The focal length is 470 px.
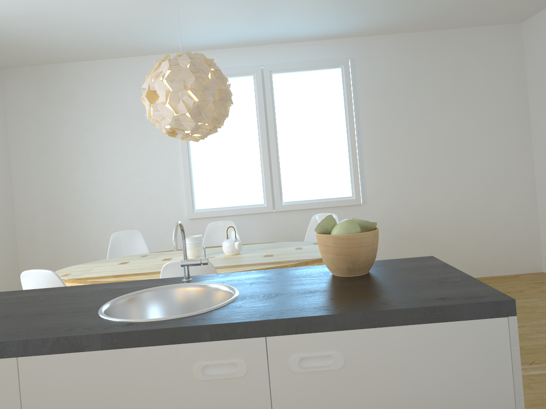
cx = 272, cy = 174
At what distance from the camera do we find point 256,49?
5.12 meters

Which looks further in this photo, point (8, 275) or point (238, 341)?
point (8, 275)

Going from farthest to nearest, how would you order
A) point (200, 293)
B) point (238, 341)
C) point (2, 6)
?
point (2, 6) > point (200, 293) > point (238, 341)

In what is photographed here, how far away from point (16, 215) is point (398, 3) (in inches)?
176

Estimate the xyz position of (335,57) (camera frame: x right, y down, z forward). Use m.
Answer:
(0.67, -1.27, 5.11)

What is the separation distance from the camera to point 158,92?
10.3 ft

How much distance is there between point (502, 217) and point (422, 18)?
7.50 ft

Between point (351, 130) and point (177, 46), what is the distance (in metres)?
2.02

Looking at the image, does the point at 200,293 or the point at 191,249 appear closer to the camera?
the point at 200,293

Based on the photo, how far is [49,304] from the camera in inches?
58.1

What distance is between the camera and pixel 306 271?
1.63m

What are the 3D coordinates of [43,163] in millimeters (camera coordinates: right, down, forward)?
(-2501, -120, 5142)

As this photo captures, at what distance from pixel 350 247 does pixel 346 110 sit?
3775mm

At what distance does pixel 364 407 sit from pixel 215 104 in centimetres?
240

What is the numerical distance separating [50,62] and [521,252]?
5.47m

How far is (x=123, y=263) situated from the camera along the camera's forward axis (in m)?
3.52

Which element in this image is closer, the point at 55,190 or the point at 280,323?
the point at 280,323

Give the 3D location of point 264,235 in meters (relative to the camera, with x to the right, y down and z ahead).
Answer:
(-0.09, 0.66, 5.12)

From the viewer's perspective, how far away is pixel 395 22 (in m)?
4.68

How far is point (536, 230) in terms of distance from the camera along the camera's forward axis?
509 cm

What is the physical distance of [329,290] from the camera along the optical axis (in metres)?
1.35

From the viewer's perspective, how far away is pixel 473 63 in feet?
16.7

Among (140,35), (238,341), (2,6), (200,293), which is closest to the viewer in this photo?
(238,341)
